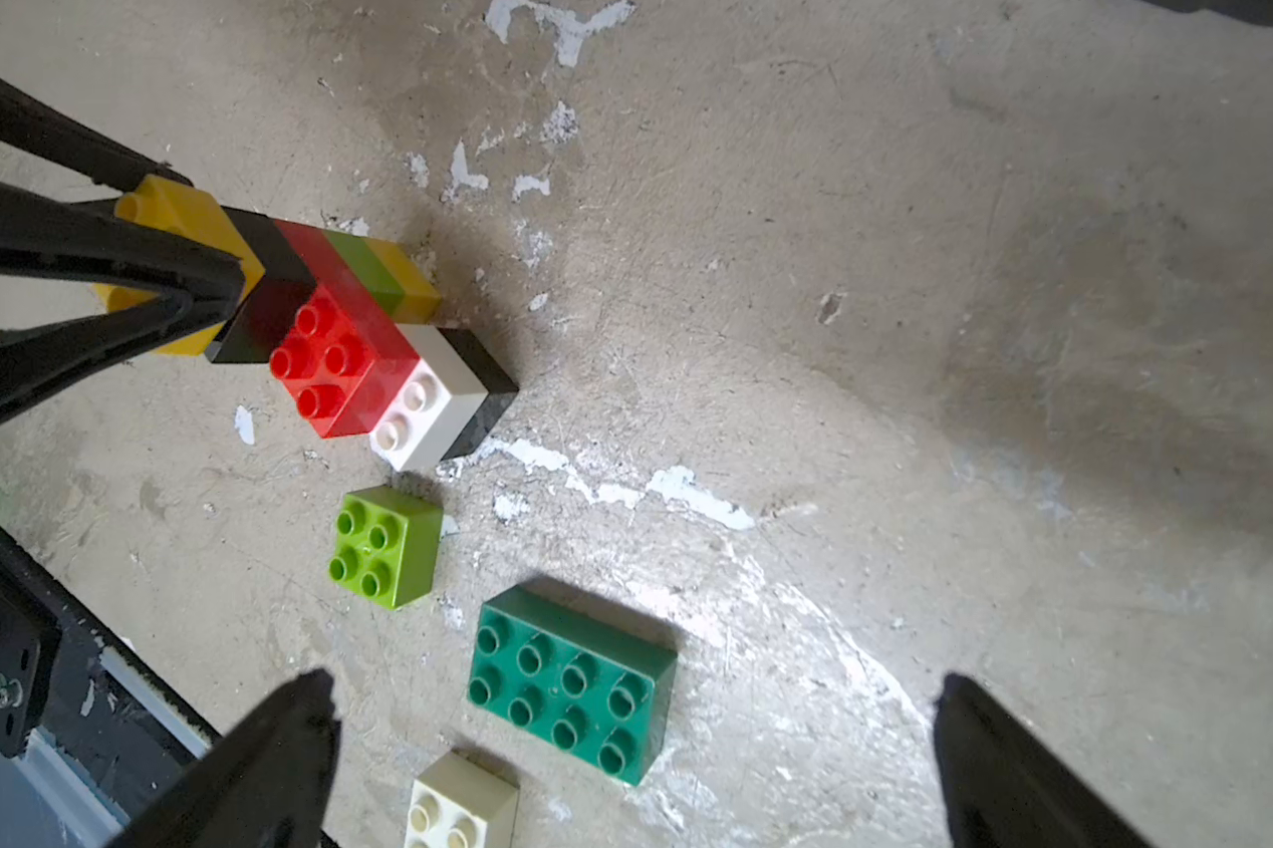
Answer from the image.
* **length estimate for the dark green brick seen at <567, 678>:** 6.4 cm.
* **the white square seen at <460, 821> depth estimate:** 22.6 cm.
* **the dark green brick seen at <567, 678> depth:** 20.7 cm.
